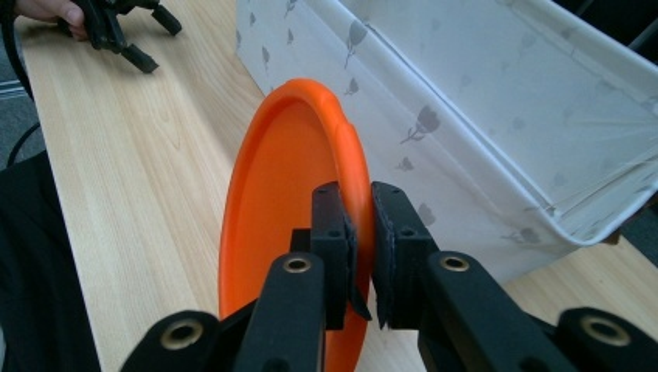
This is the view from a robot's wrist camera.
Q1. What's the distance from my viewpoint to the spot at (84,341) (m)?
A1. Approx. 0.364 meters

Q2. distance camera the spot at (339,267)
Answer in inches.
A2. Approx. 3.1 inches

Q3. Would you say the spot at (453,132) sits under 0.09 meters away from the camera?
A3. No

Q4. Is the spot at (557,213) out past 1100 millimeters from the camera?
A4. No

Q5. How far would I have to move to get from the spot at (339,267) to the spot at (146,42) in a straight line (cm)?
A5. Approx. 54.9 centimeters

